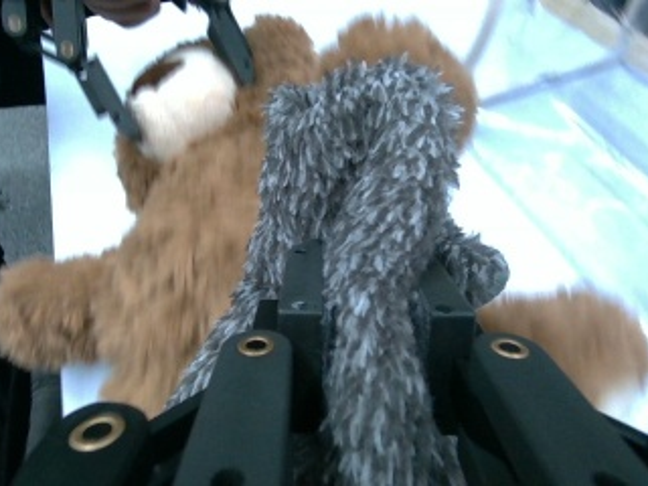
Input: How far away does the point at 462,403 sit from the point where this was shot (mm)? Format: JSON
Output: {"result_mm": 71}
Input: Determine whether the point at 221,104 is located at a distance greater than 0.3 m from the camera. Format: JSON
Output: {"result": false}
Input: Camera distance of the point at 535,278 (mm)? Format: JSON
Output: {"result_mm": 265}
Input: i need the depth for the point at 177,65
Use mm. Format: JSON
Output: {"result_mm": 216}
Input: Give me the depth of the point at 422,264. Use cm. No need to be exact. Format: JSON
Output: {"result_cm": 9}
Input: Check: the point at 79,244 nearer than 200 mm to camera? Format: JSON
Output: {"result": false}
